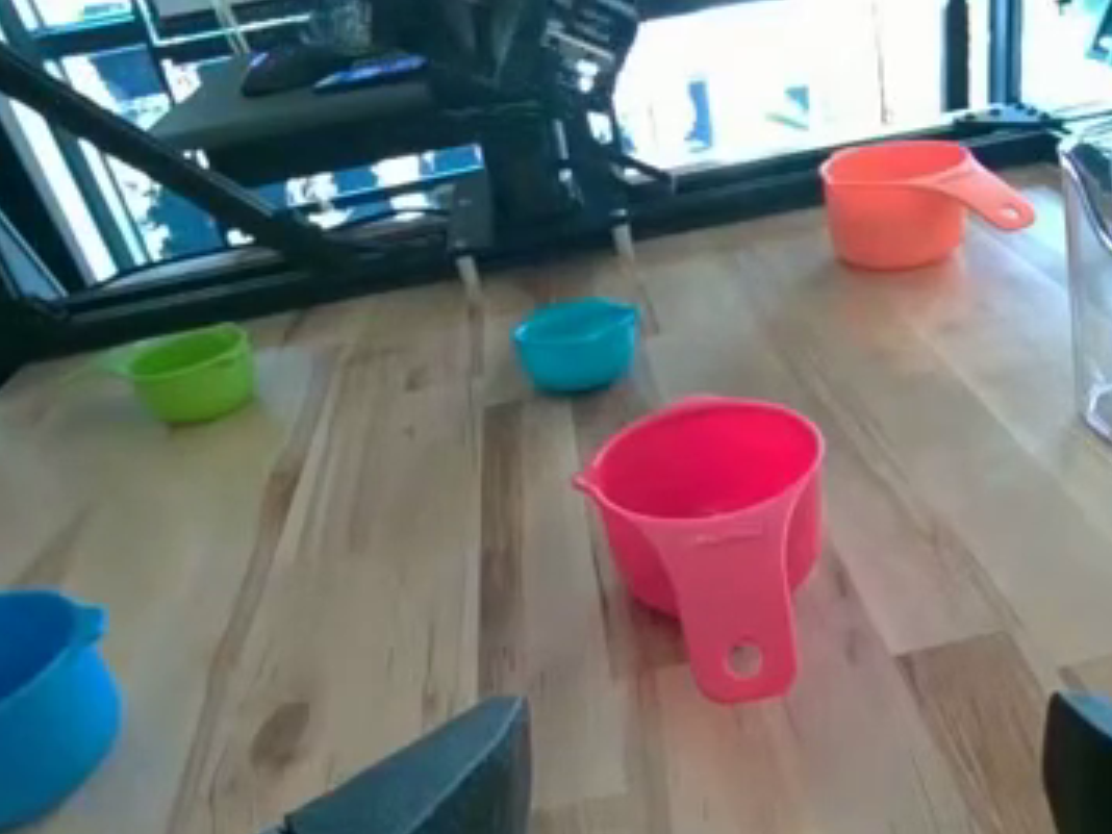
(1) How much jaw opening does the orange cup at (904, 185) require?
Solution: around 100 mm
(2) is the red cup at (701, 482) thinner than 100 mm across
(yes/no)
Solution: yes
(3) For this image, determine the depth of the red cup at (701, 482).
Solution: around 378 mm
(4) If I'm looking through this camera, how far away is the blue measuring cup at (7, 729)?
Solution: around 290 mm
